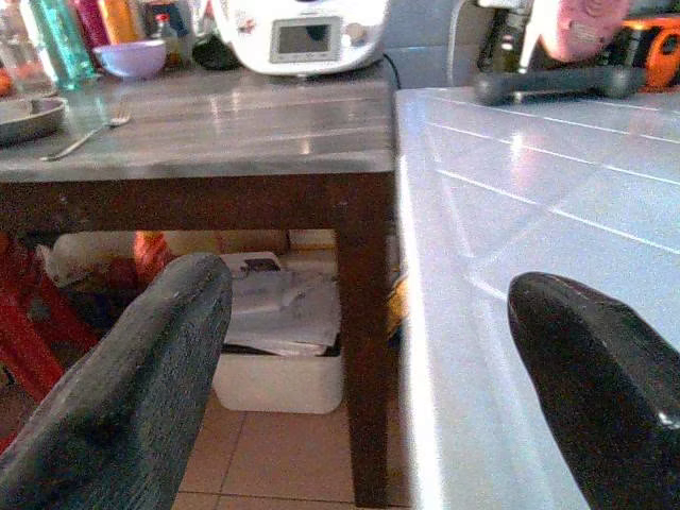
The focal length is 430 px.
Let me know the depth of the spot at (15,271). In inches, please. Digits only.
31.8
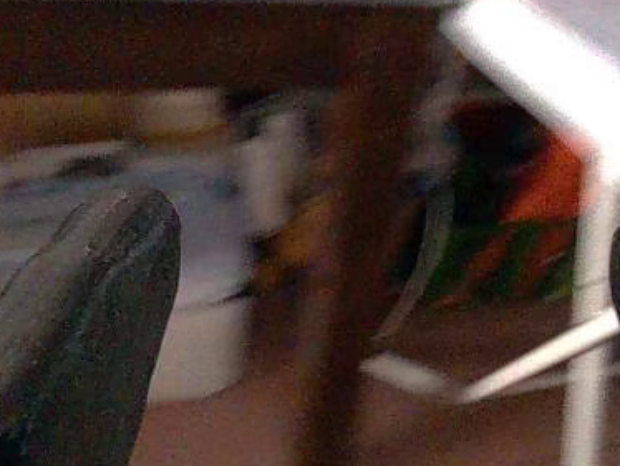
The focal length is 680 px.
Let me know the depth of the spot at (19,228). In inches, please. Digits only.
34.6
